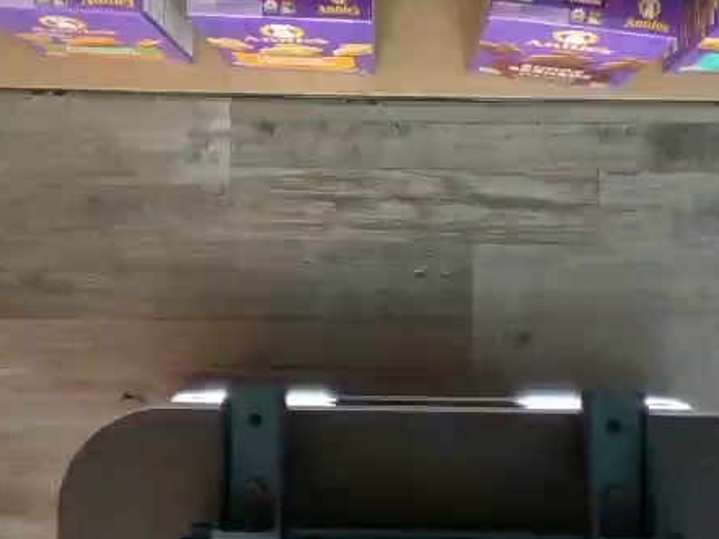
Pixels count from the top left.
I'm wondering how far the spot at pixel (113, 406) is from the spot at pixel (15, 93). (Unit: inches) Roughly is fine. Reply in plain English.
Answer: The distance separating the spot at pixel (15, 93) and the spot at pixel (113, 406) is roughly 13 in.
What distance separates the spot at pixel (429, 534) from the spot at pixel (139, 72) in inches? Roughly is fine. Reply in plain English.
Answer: Going straight from the spot at pixel (429, 534) to the spot at pixel (139, 72) covers 21 in.
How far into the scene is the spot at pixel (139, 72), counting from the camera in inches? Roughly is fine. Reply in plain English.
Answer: From where the picture was taken, the spot at pixel (139, 72) is about 36 in away.
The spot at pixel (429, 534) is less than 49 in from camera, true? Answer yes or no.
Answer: Yes.
